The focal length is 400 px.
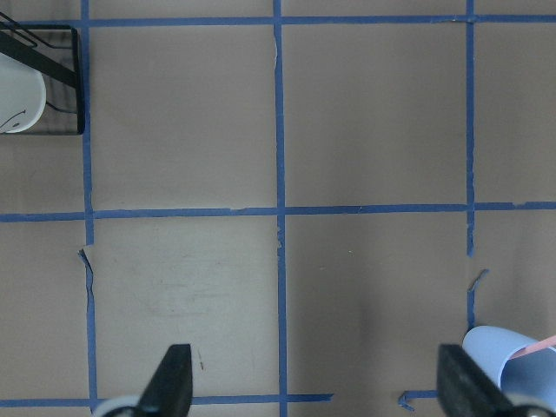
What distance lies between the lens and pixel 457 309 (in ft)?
1.686

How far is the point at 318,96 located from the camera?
0.507 meters

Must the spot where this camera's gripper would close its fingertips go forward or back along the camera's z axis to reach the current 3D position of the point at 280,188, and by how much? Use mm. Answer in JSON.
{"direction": "forward", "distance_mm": 349}

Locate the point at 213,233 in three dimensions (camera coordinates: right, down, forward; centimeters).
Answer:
(-8.5, 2.9, 50.9)

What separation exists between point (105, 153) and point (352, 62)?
33.0 centimetres

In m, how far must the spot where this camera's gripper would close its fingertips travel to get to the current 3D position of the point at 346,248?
0.358

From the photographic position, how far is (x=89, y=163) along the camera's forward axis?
1.657 ft

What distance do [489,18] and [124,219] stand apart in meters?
0.526

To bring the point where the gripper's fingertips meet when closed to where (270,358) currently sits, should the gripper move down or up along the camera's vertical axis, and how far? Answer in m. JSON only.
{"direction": "down", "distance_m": 0.131}

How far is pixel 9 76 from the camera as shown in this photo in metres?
0.419

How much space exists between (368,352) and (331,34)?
15.95 inches

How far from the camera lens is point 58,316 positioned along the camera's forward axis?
0.508 meters

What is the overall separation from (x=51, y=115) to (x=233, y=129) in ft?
0.740

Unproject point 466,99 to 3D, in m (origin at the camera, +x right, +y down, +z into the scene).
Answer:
(0.236, -0.140, 0.510)

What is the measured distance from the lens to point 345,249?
51.1 cm

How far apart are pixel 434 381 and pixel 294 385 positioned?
179 millimetres

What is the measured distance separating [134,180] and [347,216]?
27.3 cm

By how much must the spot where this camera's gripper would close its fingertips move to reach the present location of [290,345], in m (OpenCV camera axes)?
(0.001, 0.114, 0.352)

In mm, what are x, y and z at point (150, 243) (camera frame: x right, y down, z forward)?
(-163, 42, 508)

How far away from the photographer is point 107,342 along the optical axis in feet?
1.672

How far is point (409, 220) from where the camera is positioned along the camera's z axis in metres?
0.511

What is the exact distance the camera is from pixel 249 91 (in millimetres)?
506
